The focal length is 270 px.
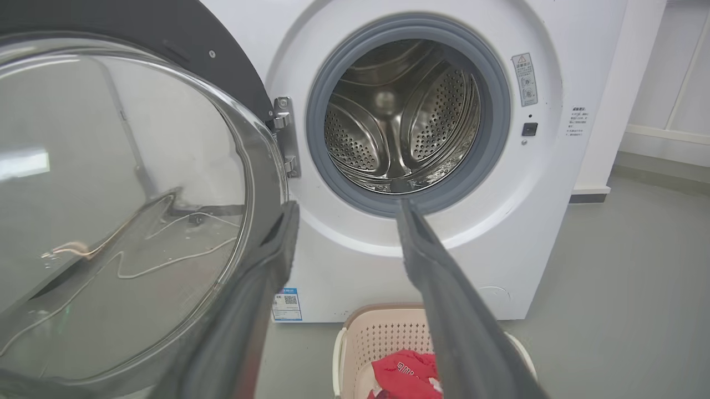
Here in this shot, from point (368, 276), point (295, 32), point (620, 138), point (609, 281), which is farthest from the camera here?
point (620, 138)

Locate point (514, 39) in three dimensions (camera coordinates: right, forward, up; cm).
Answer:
(24.3, 39.7, 22.9)

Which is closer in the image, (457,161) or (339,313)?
(457,161)

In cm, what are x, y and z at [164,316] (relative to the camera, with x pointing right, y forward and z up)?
(-20.9, 29.7, -13.8)

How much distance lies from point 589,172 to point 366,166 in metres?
0.946

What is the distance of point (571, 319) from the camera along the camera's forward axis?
2.186 ft

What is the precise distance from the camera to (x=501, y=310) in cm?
62.3

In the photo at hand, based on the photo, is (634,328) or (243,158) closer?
(243,158)

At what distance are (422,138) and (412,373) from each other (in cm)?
62.4

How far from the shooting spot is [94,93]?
0.684 ft

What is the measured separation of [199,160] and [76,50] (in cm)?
13.7

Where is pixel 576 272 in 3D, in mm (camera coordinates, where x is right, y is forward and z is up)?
(683, 805, -246)

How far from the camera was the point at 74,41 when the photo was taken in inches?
7.65

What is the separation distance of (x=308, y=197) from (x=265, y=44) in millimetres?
265

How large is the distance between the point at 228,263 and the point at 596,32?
607 millimetres

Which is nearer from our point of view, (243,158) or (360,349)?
(243,158)

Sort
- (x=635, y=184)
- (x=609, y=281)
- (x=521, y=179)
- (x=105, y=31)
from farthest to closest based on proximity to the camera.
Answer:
(x=635, y=184), (x=609, y=281), (x=521, y=179), (x=105, y=31)

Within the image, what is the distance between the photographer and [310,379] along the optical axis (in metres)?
0.570

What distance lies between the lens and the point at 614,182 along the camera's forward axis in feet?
4.255

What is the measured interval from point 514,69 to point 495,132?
10.1cm

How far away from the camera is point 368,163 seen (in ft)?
2.884

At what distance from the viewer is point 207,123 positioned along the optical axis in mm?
290

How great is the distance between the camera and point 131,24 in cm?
22.8
